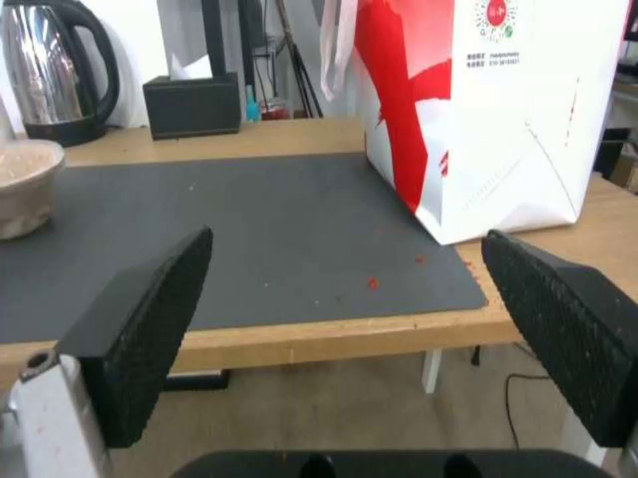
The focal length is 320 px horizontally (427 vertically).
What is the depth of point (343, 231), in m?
0.422
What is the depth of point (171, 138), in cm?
76.1
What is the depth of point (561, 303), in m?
0.085
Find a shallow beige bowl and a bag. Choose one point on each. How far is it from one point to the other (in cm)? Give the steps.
Shallow beige bowl: at (25, 163), depth ~ 46.8 cm
Bag: at (484, 93), depth ~ 34.5 cm
Offset in the image plane ~ 60.9 cm
Depth offset = 46.8 - 34.5 = 12.3 cm
Distance = sqrt(offset in the image plane**2 + depth offset**2) = sqrt(60.9**2 + 12.3**2) = 62.1 cm
